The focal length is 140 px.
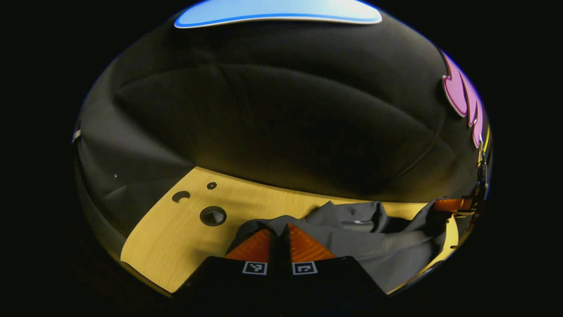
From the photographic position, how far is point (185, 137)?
0.214 metres

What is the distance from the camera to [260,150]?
8.51 inches

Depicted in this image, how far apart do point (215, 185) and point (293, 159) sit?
0.203m

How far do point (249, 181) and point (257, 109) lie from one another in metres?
0.216

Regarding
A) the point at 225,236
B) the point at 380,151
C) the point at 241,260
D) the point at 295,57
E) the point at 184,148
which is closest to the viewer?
the point at 241,260

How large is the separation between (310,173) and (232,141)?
0.144 metres

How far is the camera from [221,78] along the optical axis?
0.401ft

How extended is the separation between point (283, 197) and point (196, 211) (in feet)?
0.629

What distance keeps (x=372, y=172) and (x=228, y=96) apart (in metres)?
0.259

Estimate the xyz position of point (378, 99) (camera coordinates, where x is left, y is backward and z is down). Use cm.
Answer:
(-10.8, -11.4, -7.9)

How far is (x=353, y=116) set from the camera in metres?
0.139

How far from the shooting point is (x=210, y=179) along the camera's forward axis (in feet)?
1.030

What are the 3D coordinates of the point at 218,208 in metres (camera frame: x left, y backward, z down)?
(0.126, -0.250, 0.107)

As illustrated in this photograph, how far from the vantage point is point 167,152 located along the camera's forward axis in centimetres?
26.3

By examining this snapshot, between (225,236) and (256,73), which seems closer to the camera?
(256,73)

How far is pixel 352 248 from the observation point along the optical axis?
0.571 ft

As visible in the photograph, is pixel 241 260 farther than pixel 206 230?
No

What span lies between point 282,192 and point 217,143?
0.183 m

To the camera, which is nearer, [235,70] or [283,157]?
[235,70]

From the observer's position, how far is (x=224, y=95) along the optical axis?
0.465 feet

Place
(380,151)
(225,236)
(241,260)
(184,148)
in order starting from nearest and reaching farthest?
(241,260) < (380,151) < (225,236) < (184,148)

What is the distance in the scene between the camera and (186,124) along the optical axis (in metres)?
0.186

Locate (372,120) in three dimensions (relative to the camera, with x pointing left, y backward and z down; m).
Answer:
(-0.110, -0.137, -0.057)
